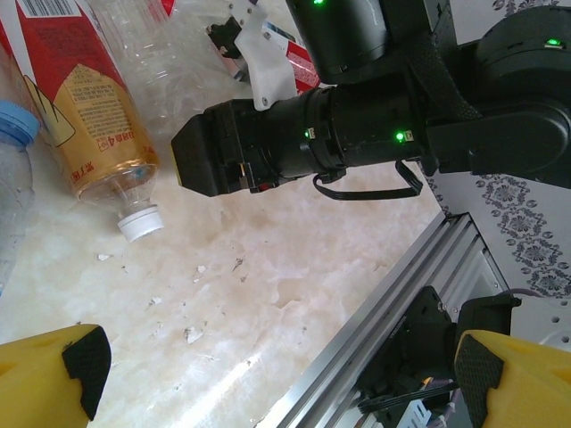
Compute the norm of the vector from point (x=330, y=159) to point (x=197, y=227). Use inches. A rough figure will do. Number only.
6

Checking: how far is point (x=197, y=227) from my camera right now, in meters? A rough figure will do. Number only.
0.33

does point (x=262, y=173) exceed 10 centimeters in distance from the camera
yes

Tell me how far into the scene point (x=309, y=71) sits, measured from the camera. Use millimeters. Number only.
393

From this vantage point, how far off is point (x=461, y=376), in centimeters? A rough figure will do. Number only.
9

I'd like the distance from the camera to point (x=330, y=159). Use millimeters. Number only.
228

